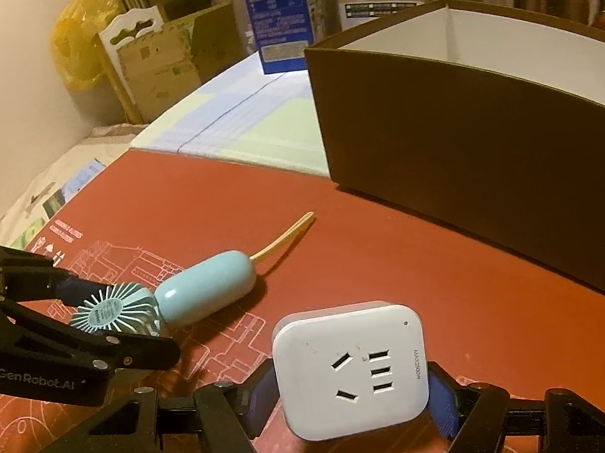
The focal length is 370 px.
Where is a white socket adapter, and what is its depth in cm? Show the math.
Location: (350, 367)
Edge pixels: (278, 382), (425, 357)
Apparent size = √((425 − 278)² + (382 − 357)²) = 149 px
Actual size ≈ 4.9 cm
Depth = focal length × actual size / apparent size = 370 × 4.9 / 149 = 12.2 cm
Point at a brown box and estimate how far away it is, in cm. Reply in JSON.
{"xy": [166, 64], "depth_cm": 94.2}
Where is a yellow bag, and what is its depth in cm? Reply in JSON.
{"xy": [79, 72], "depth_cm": 99.3}
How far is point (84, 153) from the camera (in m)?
1.104
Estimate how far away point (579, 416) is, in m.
0.073
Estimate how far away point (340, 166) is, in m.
0.273
